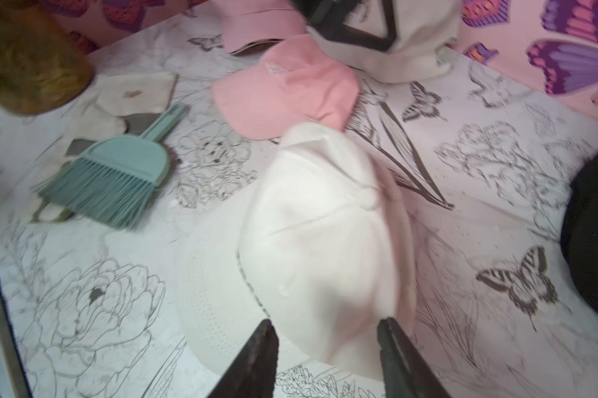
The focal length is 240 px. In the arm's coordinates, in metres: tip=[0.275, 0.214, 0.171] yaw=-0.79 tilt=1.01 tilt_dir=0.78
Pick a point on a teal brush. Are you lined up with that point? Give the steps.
Teal brush: pixel (109, 182)
Where the gripper would land, going straight down: (328, 340)
Gap right in the image ≈ -0.272 m
Gap up in the image ≈ 0.161 m
Image right, in the arm's axes = (cos(yaw), sin(yaw)) = (cos(-0.79), sin(-0.79)) = (0.704, -0.710)
Image up, in the arm's axes = (-sin(yaw), cos(yaw)) = (0.710, 0.704)
Move = gap right × image right + gap up × image up = -0.272 × (0.704, -0.710) + 0.161 × (0.710, 0.704) = (-0.077, 0.306) m
New position = tip + move = (0.275, 0.214) + (-0.077, 0.306) = (0.198, 0.520) m
Distance to move = √((-0.077)² + 0.306²) = 0.316 m
Lined up (within 0.02 m)? 0.316 ≥ 0.02, so no
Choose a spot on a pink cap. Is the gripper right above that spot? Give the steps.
Pink cap: pixel (298, 88)
Where the gripper would land, going straight down: (328, 340)
Gap right in the image ≈ -0.043 m
Gap up in the image ≈ 0.289 m
Image right, in the arm's axes = (cos(yaw), sin(yaw)) = (cos(-0.79), sin(-0.79)) = (0.704, -0.710)
Image up, in the arm's axes = (-sin(yaw), cos(yaw)) = (0.710, 0.704)
Move = gap right × image right + gap up × image up = -0.043 × (0.704, -0.710) + 0.289 × (0.710, 0.704) = (0.175, 0.234) m
New position = tip + move = (0.275, 0.214) + (0.175, 0.234) = (0.450, 0.448) m
Distance to move = √(0.175² + 0.234²) = 0.292 m
Lined up (within 0.02 m)? 0.292 ≥ 0.02, so no
